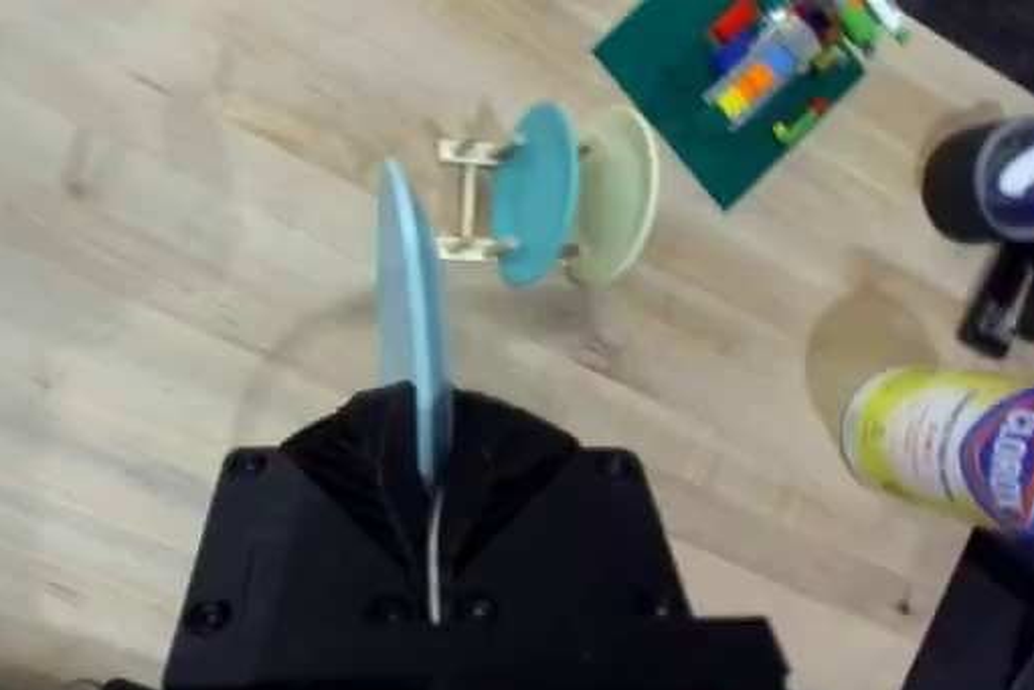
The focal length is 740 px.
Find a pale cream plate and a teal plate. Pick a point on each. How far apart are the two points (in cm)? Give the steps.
Pale cream plate: at (620, 193), depth ≈ 46.6 cm
Teal plate: at (539, 187), depth ≈ 45.9 cm
Offset across the image ≈ 5.2 cm
Depth offset = 46.6 - 45.9 = 0.7 cm
Straight-line distance = √(offset across the image² + depth offset²) = √(5.2² + 0.7²) = 5.2 cm
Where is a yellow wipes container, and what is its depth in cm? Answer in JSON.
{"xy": [964, 446], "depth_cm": 48.0}
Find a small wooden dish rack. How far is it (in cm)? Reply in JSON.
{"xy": [474, 193], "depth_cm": 52.3}
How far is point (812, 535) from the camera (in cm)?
59.4
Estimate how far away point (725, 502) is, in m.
0.580
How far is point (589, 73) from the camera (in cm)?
54.0
